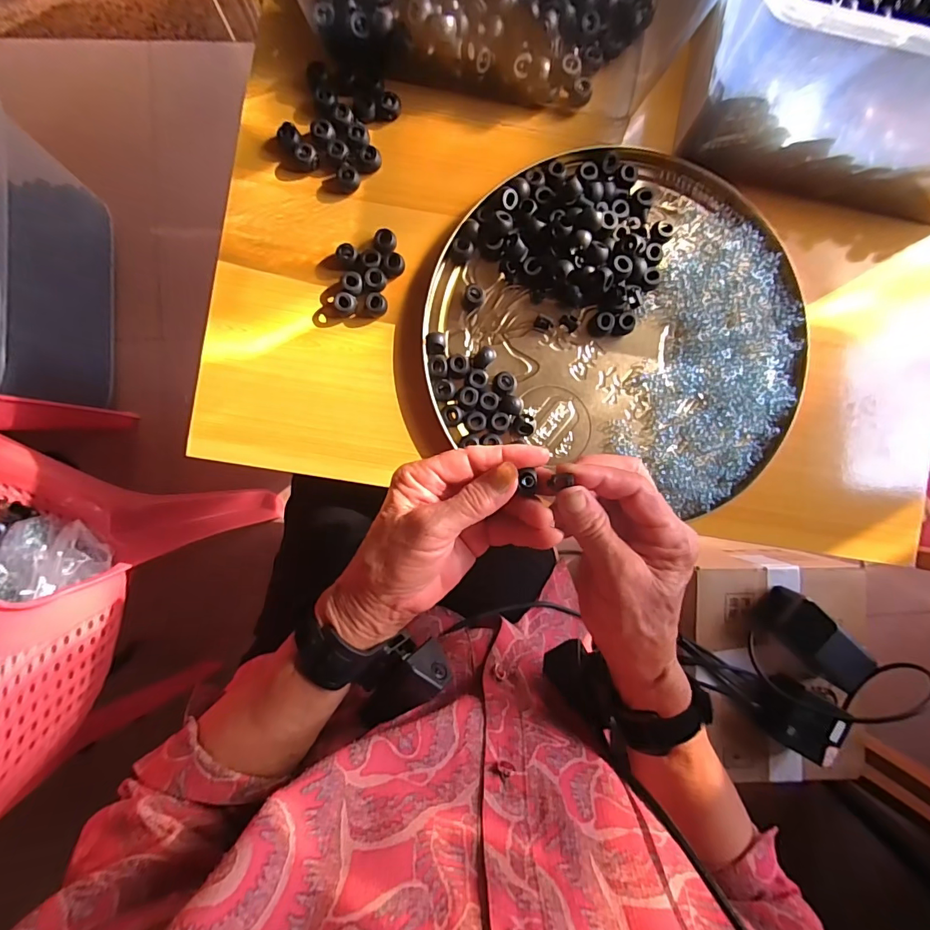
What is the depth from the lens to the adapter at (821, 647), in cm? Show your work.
Edge pixels: (760, 597), (865, 682)
Physical span parallel to the image plane ≈ 16.7 cm
Span in the image = √((865 - 760)² + (682 - 597)²) = 135 px
Focal length ≈ 450 px
Depth = focal length × physical span / span in the image = 450 × 16.7 / 135 = 55.7 cm
